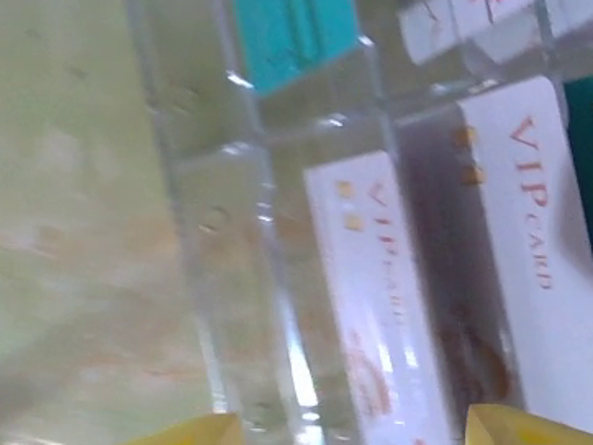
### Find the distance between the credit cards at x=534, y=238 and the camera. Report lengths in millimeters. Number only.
110

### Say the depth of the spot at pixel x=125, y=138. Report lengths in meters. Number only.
0.193

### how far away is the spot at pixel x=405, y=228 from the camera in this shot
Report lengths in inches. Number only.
4.8

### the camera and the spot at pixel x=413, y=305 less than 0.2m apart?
Yes

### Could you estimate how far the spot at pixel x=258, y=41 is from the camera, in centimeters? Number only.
15.8

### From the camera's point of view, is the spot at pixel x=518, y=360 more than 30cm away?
No

